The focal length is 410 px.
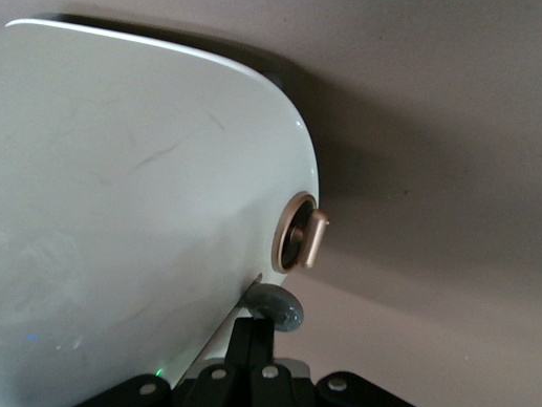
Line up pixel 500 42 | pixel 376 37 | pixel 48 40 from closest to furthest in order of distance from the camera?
1. pixel 500 42
2. pixel 376 37
3. pixel 48 40

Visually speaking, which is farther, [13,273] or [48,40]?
[48,40]

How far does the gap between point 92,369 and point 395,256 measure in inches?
6.59

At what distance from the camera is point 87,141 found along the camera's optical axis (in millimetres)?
143

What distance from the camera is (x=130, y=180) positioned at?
135 mm

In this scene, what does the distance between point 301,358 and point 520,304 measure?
0.216 m

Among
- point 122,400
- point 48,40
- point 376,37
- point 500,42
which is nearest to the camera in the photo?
point 122,400

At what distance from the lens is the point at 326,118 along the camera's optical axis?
7.66 inches

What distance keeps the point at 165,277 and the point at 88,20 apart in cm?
18.9

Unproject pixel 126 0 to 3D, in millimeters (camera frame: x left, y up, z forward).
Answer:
(77, 109, 214)

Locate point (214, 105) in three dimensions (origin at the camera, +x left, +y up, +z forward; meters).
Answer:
(0.023, 0.040, 0.163)

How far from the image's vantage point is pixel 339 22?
162mm

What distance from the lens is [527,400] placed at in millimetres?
246

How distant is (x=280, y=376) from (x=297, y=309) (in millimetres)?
49

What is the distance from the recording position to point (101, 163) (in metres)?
0.137

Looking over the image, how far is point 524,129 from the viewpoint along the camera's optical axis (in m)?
0.150

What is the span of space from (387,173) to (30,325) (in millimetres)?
156

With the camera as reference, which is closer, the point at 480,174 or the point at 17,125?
the point at 17,125

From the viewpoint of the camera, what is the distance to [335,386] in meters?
0.102

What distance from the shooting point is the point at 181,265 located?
13.3cm

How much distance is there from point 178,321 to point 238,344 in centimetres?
2.1

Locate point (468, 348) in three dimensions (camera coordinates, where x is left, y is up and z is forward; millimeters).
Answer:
(-121, -89, 246)

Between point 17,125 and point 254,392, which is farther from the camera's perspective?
point 17,125
